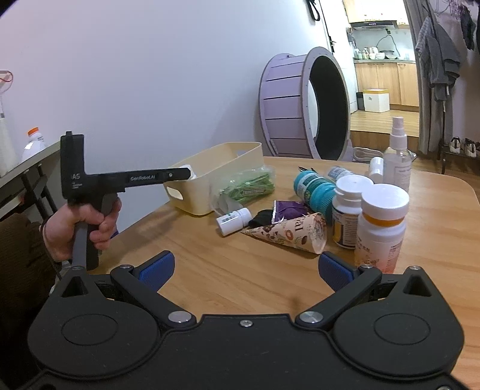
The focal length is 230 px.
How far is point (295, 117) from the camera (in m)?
1.046
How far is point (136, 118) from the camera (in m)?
0.807
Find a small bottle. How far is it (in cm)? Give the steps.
Pixel: (234, 220)
Endpoints: (219, 227), (251, 214)
Span in pixels = √((251 - 219)² + (227 - 214)²) = 35 px
Real span ≈ 4.8 cm
Depth = focal length · real span / span in pixels = 230 · 4.8 / 35 = 31.5 cm
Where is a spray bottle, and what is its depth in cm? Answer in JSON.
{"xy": [397, 156], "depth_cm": 21.6}
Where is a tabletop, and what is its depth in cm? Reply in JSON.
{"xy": [240, 270], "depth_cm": 25.1}
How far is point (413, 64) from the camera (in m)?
2.014
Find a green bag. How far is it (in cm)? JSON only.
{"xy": [249, 186], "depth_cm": 36.5}
